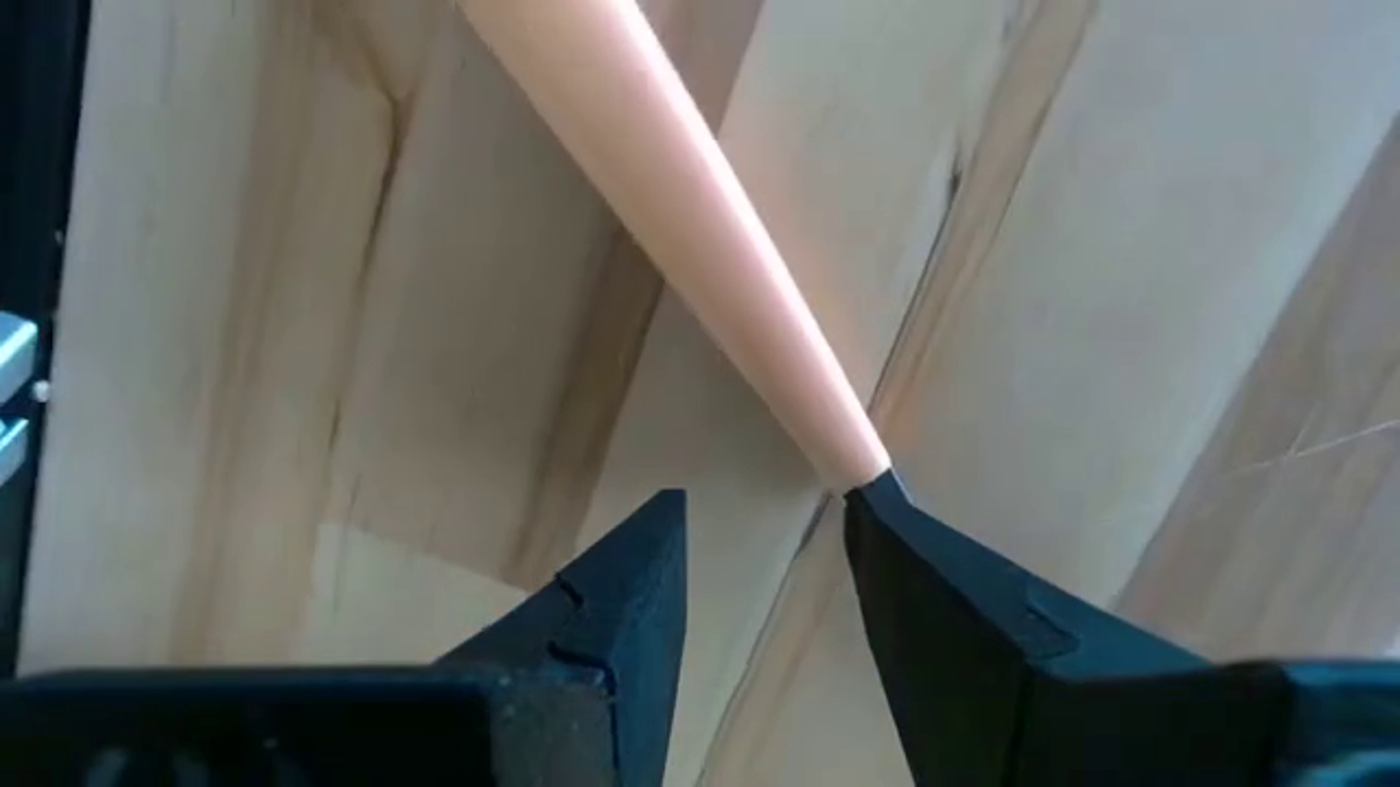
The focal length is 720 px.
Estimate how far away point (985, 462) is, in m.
0.106
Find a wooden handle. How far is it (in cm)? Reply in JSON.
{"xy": [576, 47], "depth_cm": 7.9}
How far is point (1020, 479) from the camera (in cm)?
10.7
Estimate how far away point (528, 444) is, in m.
0.110
